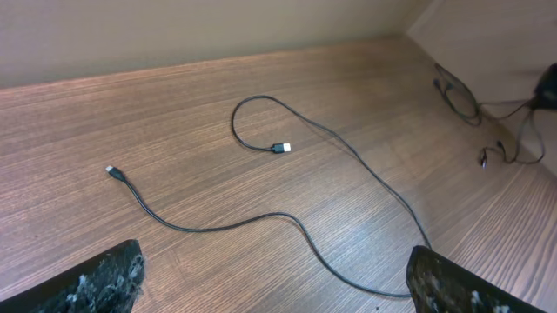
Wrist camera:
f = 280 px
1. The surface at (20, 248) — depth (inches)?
10.8
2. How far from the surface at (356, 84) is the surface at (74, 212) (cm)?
57.6
